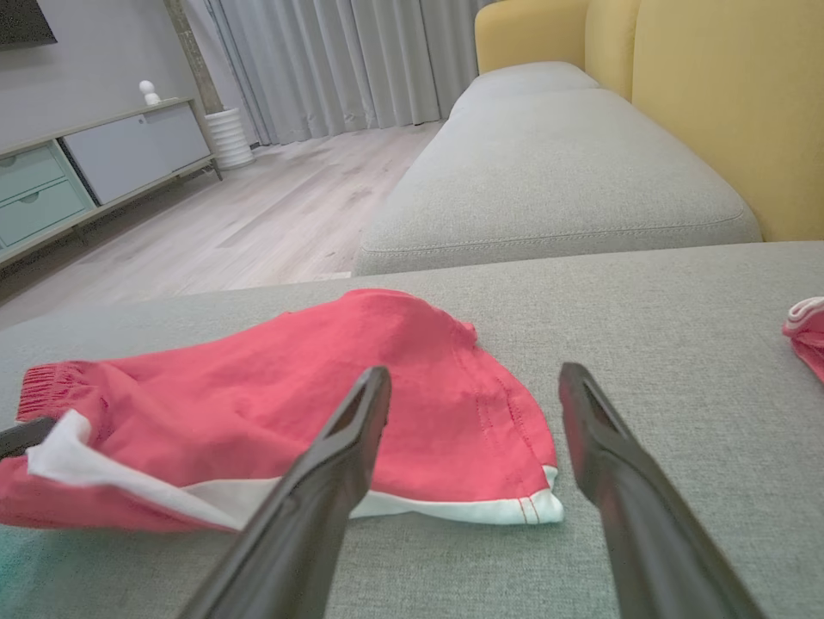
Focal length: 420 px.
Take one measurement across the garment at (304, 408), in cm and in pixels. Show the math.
Actual span ≈ 27.6 cm
Edge pixels: (18, 415), (536, 404)
Span in pixels = √((536 - 18)² + (415 - 404)²) = 518 px
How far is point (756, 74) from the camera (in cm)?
55.9
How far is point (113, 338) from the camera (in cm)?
38.8
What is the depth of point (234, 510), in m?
0.185
